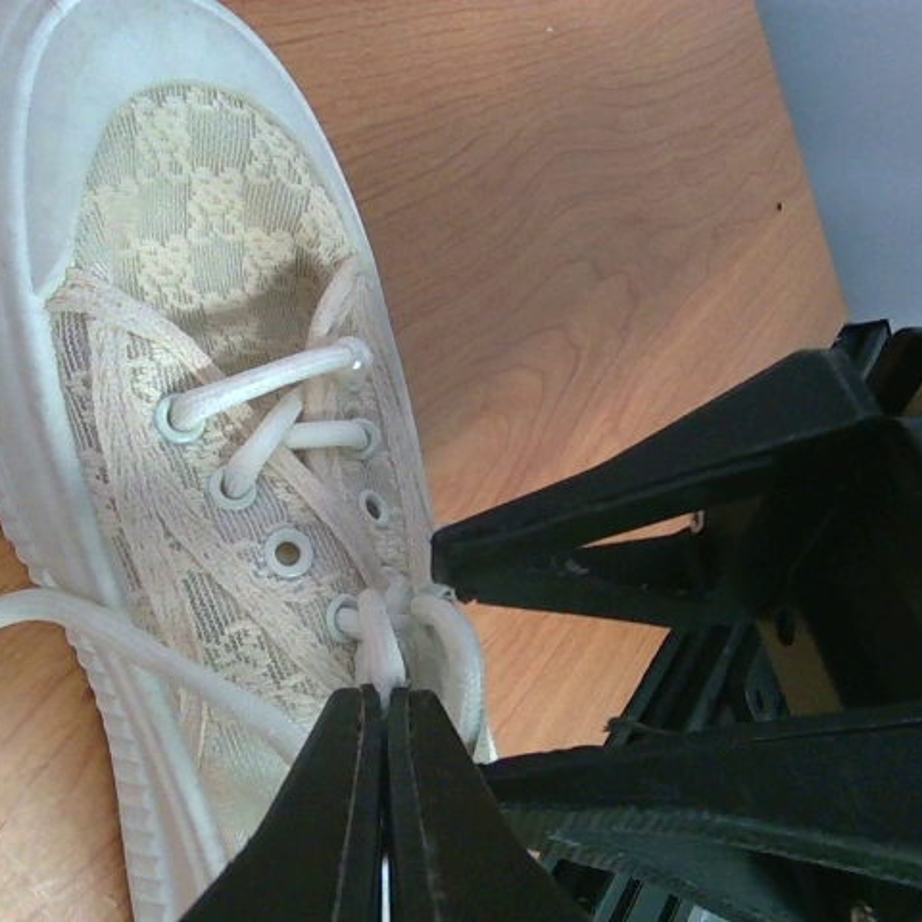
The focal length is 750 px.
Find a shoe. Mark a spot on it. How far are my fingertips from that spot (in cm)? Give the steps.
Where the fingertips would meet: at (386, 735), depth ≈ 9.5 cm
Shoe: at (150, 315), depth ≈ 13.1 cm
Forward = object depth − fingertip depth = 13.1 − 9.5 = 3.6 cm
Right of the fingertips ≈ -4.1 cm
Down from the fingertips ≈ -6.0 cm
Total distance = √(forward² + right² + down²) = √(3.6² + (-4.1)² + (-6.0)²) = 8.1 cm
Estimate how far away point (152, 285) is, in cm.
14.6
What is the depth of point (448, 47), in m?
0.276
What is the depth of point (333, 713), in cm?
8.4
